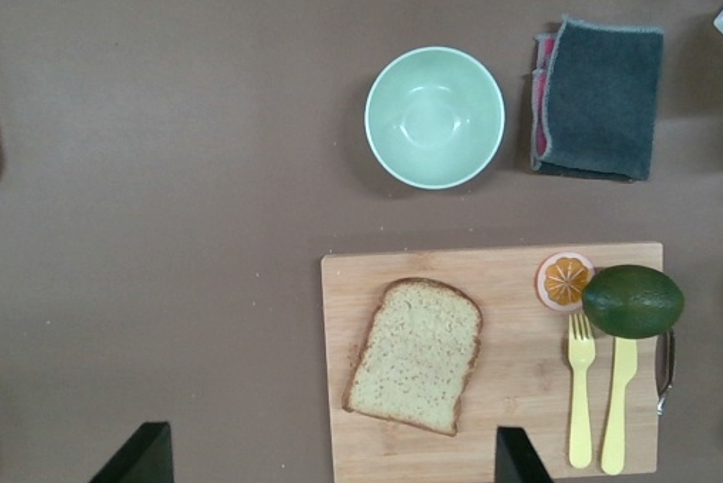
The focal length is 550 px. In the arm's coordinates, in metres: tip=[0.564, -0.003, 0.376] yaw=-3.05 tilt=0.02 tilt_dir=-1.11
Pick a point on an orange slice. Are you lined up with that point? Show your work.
Orange slice: pixel (562, 278)
Spot straight below the gripper: (362, 264)
Offset right in the image ≈ 0.191 m
Offset up in the image ≈ -0.016 m
Image right, in the arm's axes = (cos(yaw), sin(yaw)) = (cos(-3.05), sin(-3.05)) = (-0.996, -0.091)
Image up, in the arm's axes = (-sin(yaw), cos(yaw)) = (0.091, -0.996)
Move = offset right × image right + offset up × image up = 0.191 × (-0.996, -0.091) + (-0.016) × (0.091, -0.996) = (-0.192, -0.001) m
New position = tip + move = (0.564, -0.003) + (-0.192, -0.001) = (0.372, -0.004) m
Length of the move = √((-0.192)² + (-0.001)²) = 0.192 m
Lined up (within 0.02 m)? 0.192 ≥ 0.02, so no
